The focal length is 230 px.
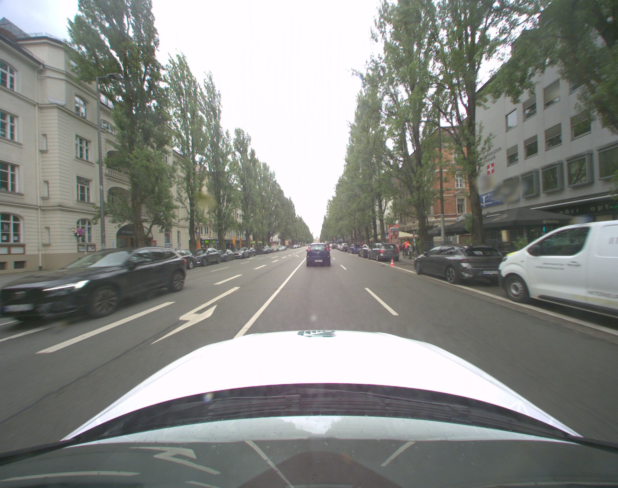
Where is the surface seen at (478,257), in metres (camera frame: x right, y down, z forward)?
(5.53, 0.51, 7.74)

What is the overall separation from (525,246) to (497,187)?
2136cm

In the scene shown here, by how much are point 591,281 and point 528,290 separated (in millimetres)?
1291

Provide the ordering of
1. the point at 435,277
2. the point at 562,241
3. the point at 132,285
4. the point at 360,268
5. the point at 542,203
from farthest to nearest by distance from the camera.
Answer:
the point at 542,203, the point at 360,268, the point at 435,277, the point at 132,285, the point at 562,241

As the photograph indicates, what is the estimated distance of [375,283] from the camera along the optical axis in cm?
860

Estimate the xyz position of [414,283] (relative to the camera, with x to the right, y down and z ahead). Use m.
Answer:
(3.75, 1.51, 8.54)

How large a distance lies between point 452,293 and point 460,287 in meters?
1.16

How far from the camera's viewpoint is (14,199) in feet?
59.3

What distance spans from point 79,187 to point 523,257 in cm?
3234

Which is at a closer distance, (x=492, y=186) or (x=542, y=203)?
(x=542, y=203)

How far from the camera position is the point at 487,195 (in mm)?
23047

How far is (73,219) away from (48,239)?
7.82 feet

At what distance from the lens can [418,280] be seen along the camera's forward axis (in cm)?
916

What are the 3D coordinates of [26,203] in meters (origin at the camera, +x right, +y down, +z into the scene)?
(-23.39, -3.11, 18.85)

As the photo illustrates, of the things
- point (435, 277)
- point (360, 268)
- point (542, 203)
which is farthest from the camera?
point (542, 203)

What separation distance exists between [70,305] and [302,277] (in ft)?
24.2

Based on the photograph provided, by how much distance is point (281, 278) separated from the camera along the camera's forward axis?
413 inches

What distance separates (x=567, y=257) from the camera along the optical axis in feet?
14.9

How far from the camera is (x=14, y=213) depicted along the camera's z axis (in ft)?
59.5

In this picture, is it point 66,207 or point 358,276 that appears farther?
point 66,207

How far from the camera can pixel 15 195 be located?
713 inches

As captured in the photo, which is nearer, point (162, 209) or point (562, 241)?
point (562, 241)

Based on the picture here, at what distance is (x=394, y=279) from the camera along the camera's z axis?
968 centimetres
